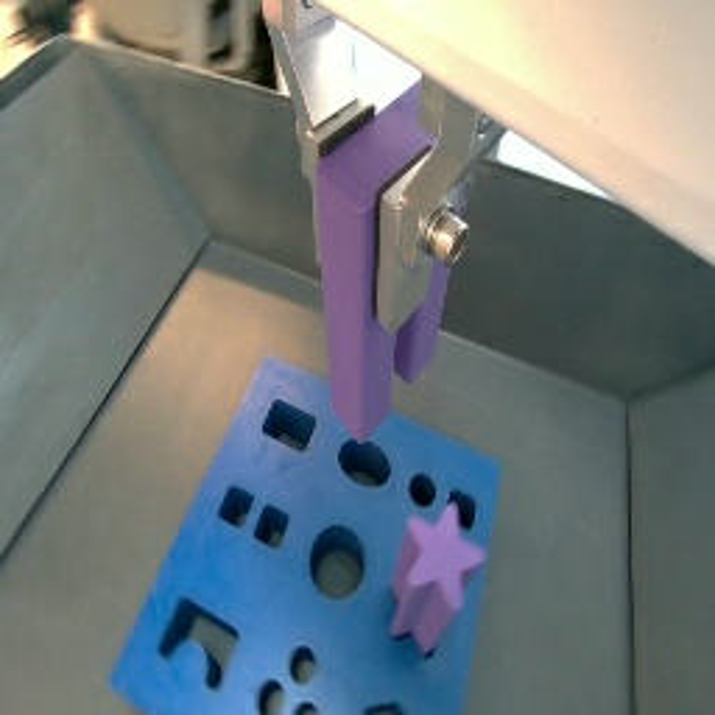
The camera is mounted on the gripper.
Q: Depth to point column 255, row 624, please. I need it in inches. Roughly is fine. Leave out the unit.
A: 12
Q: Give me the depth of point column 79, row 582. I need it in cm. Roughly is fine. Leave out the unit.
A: 37
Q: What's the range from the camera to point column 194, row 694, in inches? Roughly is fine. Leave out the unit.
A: 12
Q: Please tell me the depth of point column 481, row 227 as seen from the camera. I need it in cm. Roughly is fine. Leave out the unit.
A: 43
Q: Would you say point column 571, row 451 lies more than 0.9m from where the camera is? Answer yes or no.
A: No.
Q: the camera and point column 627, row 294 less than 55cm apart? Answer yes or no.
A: Yes.
